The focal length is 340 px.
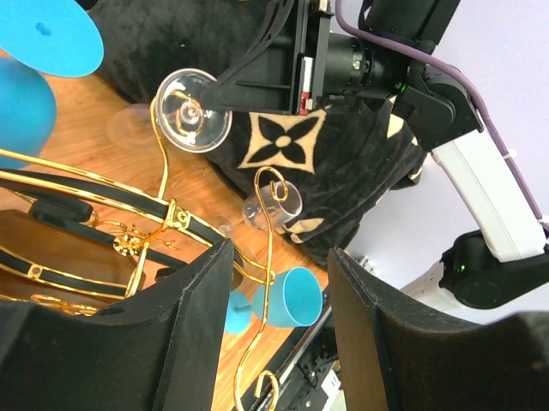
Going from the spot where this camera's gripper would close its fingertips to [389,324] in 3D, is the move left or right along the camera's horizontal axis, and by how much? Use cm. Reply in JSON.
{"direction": "right", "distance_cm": 2.2}

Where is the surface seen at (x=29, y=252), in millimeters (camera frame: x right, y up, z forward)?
(-298, -52, 394)

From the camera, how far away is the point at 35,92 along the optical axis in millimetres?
277

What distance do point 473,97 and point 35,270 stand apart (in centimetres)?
49.8

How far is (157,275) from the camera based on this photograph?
0.352 m

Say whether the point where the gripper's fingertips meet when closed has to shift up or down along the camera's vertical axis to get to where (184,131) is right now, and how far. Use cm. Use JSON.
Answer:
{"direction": "up", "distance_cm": 8.4}

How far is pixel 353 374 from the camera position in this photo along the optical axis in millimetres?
90

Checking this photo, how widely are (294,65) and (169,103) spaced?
0.112 meters

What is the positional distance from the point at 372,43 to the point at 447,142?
0.407ft

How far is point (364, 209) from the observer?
65.2cm

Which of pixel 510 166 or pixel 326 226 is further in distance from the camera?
pixel 326 226

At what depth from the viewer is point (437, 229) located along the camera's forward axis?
82.3 cm

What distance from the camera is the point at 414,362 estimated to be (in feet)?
0.172

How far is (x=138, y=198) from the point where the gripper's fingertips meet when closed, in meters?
0.116

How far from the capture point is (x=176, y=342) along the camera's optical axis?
7.0 cm

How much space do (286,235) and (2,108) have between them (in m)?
0.539

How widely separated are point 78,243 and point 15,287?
0.083 meters

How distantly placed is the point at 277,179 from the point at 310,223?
12.1 centimetres

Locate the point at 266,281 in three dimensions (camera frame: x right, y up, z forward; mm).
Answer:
(-13, -69, 317)

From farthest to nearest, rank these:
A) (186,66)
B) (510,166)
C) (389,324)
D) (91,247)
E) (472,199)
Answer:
(186,66) → (91,247) → (472,199) → (510,166) → (389,324)

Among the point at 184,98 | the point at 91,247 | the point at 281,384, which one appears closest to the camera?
the point at 184,98

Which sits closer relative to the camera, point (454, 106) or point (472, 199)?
point (454, 106)

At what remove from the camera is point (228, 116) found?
0.305 metres

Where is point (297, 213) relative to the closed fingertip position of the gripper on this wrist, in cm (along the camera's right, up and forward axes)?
(2.8, 1.1, 37.0)

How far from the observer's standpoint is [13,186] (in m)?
0.193

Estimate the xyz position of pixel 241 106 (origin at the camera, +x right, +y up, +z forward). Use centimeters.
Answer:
(-3.4, 9.1, 30.0)
